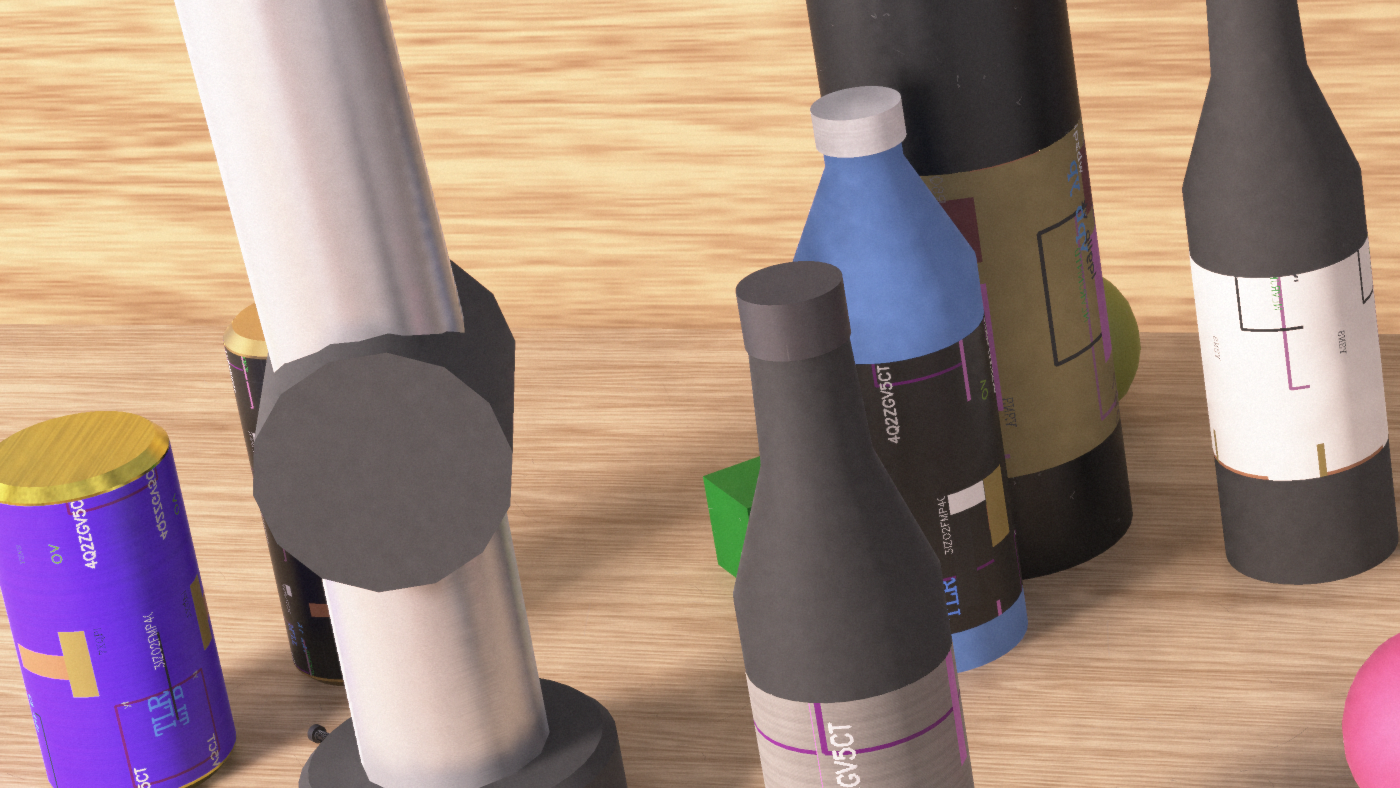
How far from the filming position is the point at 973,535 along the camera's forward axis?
1466 millimetres

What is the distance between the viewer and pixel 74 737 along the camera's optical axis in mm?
1475

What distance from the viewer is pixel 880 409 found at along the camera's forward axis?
144.2 centimetres

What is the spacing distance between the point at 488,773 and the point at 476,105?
68.3cm

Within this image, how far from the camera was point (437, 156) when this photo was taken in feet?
6.692

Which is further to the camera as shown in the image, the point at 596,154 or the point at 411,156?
the point at 596,154

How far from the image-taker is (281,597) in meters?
1.542

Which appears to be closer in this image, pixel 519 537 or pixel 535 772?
pixel 535 772

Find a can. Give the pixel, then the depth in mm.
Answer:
(109, 606), 1452 mm

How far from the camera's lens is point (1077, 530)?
5.040ft

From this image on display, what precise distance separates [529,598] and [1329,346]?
0.310m

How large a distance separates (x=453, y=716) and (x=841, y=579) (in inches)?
7.90

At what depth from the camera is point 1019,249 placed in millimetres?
1489

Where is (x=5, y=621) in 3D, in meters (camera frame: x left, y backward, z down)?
(0.259, -1.637, 0.085)

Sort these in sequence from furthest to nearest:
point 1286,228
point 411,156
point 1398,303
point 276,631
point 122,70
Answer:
point 122,70
point 1398,303
point 276,631
point 1286,228
point 411,156

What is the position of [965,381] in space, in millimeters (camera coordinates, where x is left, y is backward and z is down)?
(-88, -1447, -4)

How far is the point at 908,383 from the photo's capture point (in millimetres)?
1438

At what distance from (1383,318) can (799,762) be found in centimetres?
72.3
